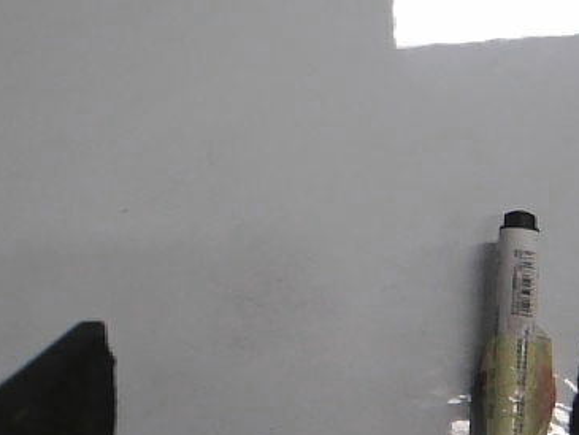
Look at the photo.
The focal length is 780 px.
[request] Of the two, the spot at pixel (287, 257) and the spot at pixel (27, 386), which is closest to the camera?
[reply] Closer: the spot at pixel (27, 386)
[request] Give me the range from the camera to the spot at pixel (24, 5).
[reply] It's 0.357 m away.
[request] Estimate how far from the lens the spot at pixel (419, 75) is.
[reply] About 0.341 m from the camera.
[request] Depth to the spot at pixel (365, 275), please.
[reply] The camera is 0.328 m from the spot at pixel (365, 275).
[request] Tell me if the spot at pixel (411, 29) is nearer to the camera than 0.21 m. Reply YES or NO.
[reply] NO.
[request] What's the distance between the spot at pixel (27, 386) and the spot at pixel (419, 75)?
[reply] Best guess: 0.272 m.
[request] What is the distance between the spot at pixel (411, 29) and the spot at pixel (262, 302), measured point to point?
[reply] Looks like 0.137 m.
[request] Along the viewing direction, how far away is the spot at pixel (262, 302)?
[reply] It's 0.329 m away.
